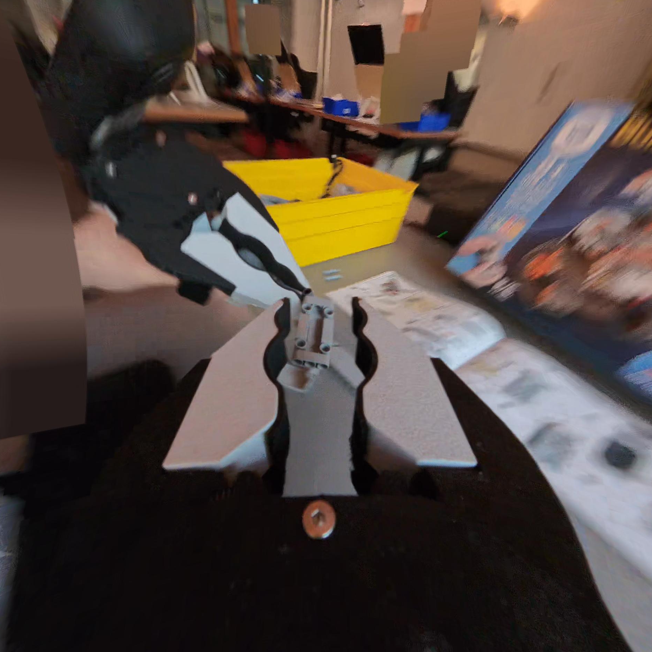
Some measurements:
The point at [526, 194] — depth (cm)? 34.3 centimetres
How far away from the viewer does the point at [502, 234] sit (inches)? 14.0 inches
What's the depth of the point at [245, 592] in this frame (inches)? 1.7 inches
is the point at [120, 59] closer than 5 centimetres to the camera No
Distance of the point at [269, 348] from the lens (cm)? 9.9 centimetres
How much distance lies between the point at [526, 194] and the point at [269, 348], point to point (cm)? 39.8 centimetres
